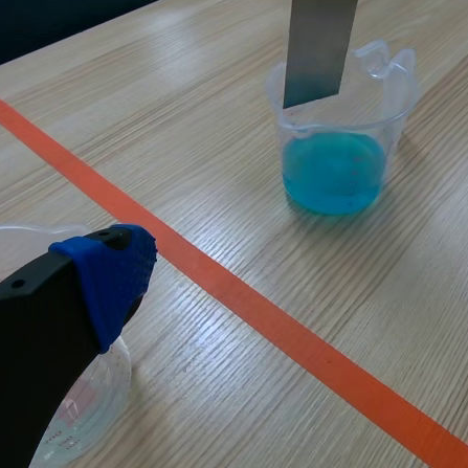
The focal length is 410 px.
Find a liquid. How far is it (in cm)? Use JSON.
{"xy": [332, 170], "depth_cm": 25.9}
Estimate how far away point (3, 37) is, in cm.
47.5
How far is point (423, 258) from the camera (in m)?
0.268
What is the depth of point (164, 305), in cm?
25.0
